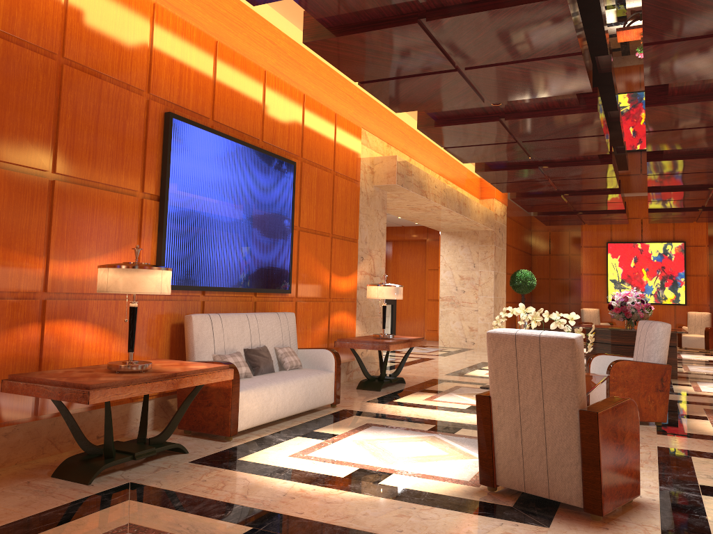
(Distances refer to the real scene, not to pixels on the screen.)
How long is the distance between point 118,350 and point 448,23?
3.56 meters

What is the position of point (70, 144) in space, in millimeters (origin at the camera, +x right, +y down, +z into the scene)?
(-1963, -675, 4238)

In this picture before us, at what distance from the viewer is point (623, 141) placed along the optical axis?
38.0 feet

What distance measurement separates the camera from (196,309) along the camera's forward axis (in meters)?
5.39

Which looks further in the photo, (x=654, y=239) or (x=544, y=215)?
(x=654, y=239)

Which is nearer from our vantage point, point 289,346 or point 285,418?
point 285,418

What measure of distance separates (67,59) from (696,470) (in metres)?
5.16

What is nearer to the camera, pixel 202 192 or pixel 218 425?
pixel 218 425

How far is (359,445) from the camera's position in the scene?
15.3 feet

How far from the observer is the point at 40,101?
159 inches

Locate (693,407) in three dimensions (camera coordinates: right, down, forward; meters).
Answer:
(3.76, 1.84, 6.88)

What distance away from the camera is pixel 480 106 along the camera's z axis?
23.7ft

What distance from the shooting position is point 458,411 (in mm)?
6163

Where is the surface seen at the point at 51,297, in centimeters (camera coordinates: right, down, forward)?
(-203, 37, 412)

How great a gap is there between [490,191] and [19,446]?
12.0m

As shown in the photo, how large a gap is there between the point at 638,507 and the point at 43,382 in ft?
11.2

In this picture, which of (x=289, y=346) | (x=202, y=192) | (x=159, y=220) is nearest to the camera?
(x=159, y=220)

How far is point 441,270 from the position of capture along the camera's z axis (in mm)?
14812

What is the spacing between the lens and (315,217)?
24.1 feet

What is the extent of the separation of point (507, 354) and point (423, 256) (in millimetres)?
13374

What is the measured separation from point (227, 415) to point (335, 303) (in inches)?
128

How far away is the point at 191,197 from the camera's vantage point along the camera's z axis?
528cm

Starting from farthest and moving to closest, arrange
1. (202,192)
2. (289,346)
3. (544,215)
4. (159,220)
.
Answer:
1. (544,215)
2. (289,346)
3. (202,192)
4. (159,220)
